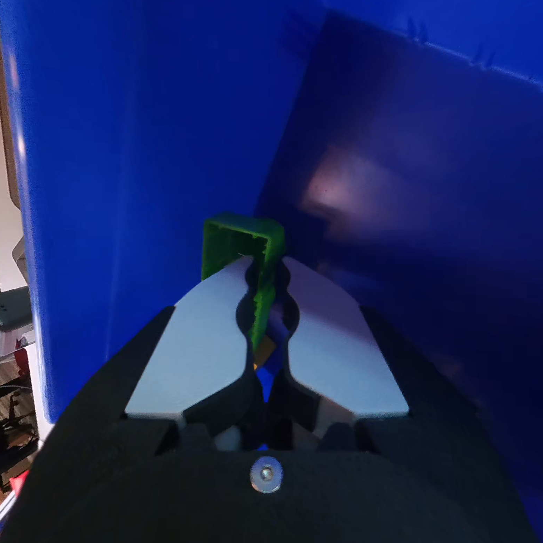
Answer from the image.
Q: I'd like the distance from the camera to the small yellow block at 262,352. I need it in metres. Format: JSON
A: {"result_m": 0.178}
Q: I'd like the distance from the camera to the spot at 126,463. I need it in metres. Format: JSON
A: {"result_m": 0.053}
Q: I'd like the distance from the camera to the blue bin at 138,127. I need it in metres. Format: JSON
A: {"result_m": 0.086}
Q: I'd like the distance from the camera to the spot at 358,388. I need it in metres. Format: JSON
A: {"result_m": 0.067}
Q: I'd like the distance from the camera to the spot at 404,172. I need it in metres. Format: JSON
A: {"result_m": 0.118}
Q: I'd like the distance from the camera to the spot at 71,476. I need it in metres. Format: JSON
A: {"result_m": 0.051}
